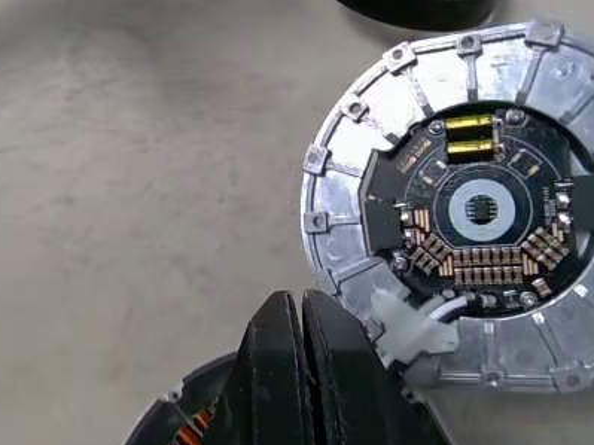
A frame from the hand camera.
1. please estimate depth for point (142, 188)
24.5 cm
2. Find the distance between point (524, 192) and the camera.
15.2 cm
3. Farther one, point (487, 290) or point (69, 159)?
Point (69, 159)
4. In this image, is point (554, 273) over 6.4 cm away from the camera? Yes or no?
Yes
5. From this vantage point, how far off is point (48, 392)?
19.1 cm
